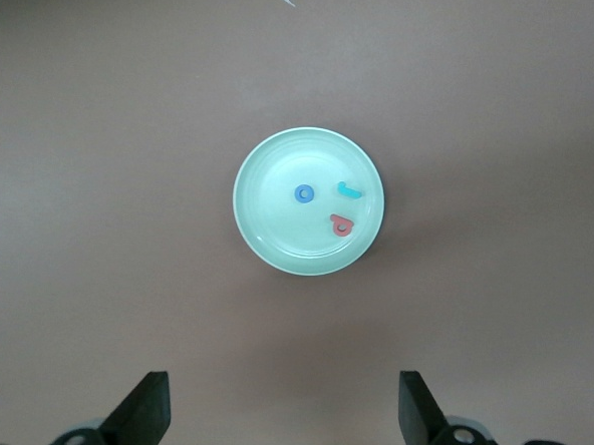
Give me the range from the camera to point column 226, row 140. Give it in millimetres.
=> 526 mm
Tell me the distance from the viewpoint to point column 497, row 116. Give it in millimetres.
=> 481 mm
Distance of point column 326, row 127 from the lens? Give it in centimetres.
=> 50.8 cm
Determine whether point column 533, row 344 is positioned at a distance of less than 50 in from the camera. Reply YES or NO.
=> YES
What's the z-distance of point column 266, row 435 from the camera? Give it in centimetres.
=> 63.5 cm
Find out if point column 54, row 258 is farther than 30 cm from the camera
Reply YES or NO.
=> YES
